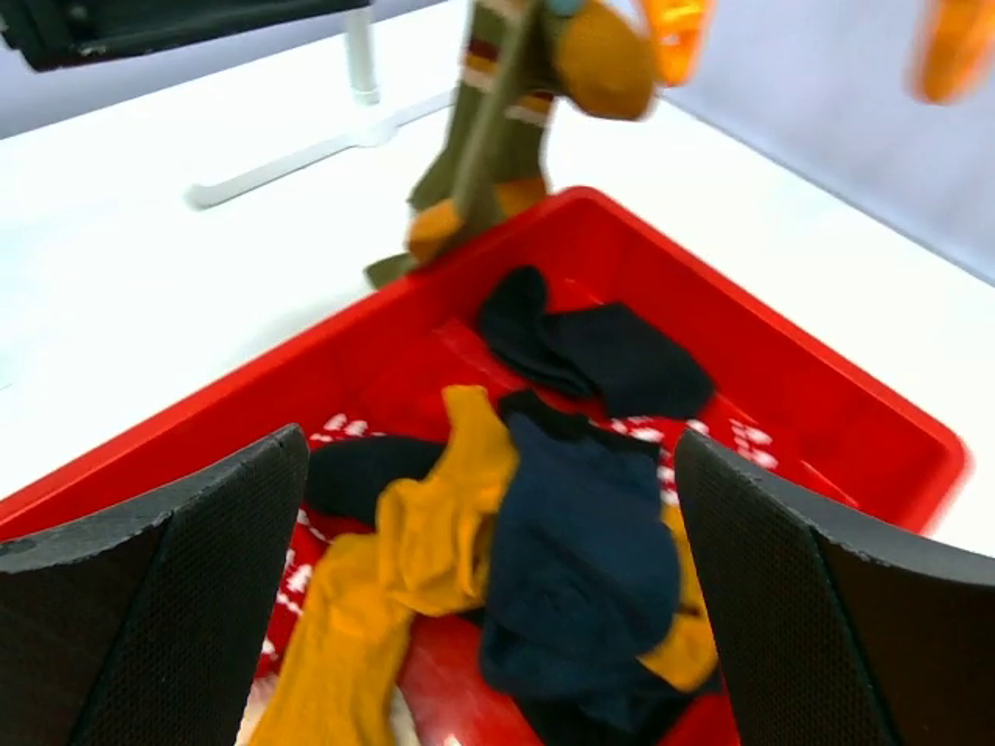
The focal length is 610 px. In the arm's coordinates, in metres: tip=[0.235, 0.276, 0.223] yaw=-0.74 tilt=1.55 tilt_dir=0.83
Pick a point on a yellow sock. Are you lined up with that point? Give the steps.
Yellow sock: at (423, 563)
Going straight down, the gripper lands at: (477, 632)
Error right in the picture ≈ -0.024 m
Error up in the picture ≈ 0.017 m
Picture right, in the arm's axes = (cos(yaw), sin(yaw)) = (cos(-0.74), sin(-0.74)) = (0.738, -0.674)
Picture up, in the arm's axes = (-sin(yaw), cos(yaw)) = (0.674, 0.738)
Move = error right × picture right + error up × picture up = -0.024 × (0.738, -0.674) + 0.017 × (0.674, 0.738) = (-0.006, 0.029) m
New position = tip + move = (0.235, 0.276) + (-0.006, 0.029) = (0.229, 0.305) m
Length of the move = √((-0.006)² + 0.029²) = 0.030 m
Lined up (within 0.02 m)? 0.030 ≥ 0.02, so no
